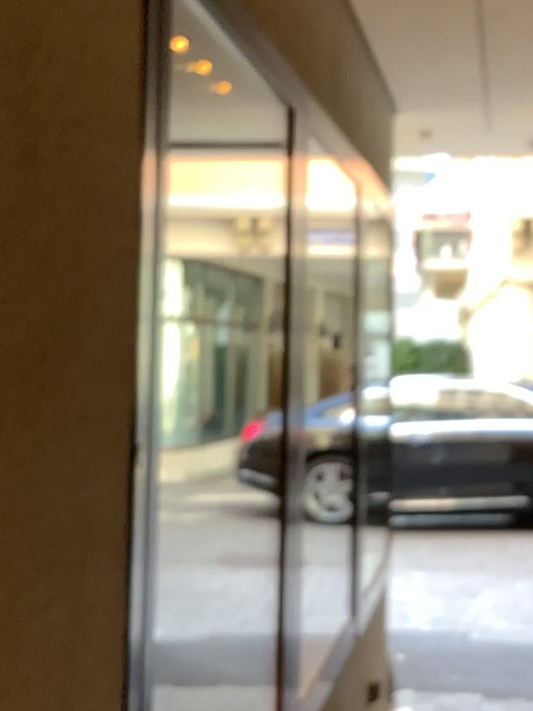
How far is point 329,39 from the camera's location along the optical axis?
3.53m

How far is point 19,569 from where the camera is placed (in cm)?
140

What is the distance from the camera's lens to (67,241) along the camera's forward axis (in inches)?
59.5

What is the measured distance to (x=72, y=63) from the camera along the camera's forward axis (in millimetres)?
1517

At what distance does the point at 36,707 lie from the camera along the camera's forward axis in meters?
1.46

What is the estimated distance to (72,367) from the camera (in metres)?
1.55
